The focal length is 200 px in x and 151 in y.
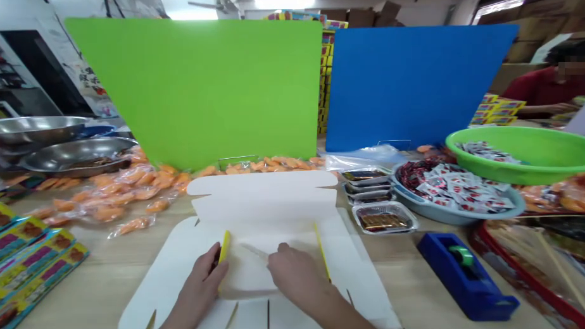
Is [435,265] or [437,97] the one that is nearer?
[435,265]

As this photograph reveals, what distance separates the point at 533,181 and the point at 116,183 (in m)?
1.162

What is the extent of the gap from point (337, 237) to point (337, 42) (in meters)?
0.746

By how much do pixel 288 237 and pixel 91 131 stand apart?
1281mm

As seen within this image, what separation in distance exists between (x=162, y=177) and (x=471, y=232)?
89.3 centimetres

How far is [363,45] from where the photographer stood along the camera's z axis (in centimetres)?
59.8

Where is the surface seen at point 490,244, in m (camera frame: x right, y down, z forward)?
(0.399, 0.212, 0.425)

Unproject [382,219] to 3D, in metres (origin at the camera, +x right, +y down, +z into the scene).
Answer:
(0.213, 0.169, 0.490)

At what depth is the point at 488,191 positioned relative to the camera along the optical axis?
0.527 meters

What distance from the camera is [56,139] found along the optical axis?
862mm

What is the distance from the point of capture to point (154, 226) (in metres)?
0.539

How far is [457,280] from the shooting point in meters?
0.374

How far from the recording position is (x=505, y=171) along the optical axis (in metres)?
0.514

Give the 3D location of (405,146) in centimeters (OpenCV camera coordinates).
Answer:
(53.0, -11.2, 93.1)

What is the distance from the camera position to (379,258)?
45.6cm

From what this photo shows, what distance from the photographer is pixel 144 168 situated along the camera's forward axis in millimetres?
681

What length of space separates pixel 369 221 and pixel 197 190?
395mm

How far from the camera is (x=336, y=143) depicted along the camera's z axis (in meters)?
0.885

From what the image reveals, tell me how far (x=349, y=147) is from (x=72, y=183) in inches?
44.05
